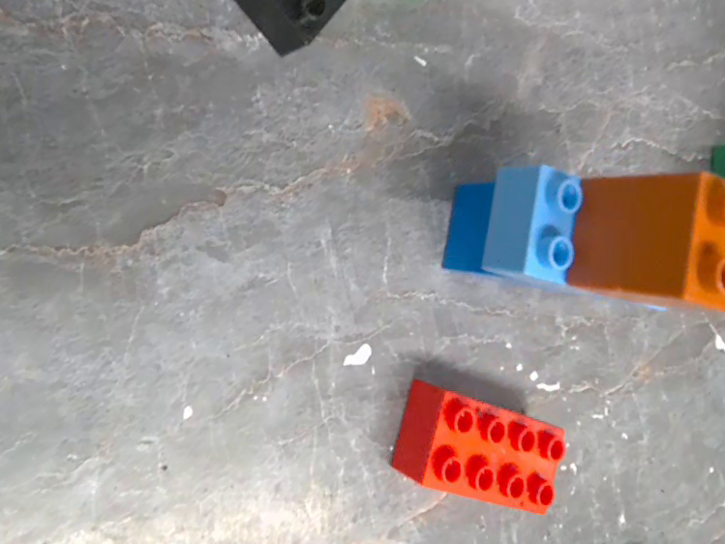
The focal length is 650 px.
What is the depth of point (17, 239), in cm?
18.1
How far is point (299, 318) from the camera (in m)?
0.221
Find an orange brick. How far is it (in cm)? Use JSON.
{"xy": [674, 237], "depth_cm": 16.9}
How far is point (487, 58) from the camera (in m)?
0.259
